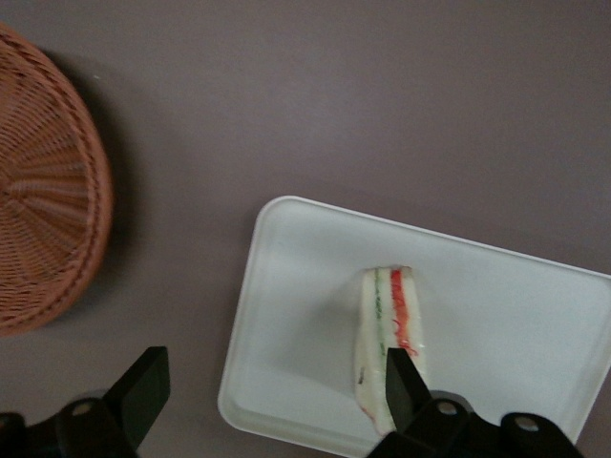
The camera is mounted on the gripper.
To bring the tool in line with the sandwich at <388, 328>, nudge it right.
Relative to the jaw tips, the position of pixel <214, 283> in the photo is higher.
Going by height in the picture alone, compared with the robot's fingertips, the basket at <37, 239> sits higher.
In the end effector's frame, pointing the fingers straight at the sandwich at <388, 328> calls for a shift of 84 millimeters right and 58 millimeters down.
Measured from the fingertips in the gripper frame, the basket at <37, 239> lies 260 millimeters left, 12 millimeters up and 215 millimeters forward.
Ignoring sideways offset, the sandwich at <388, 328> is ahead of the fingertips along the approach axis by 155 millimeters.
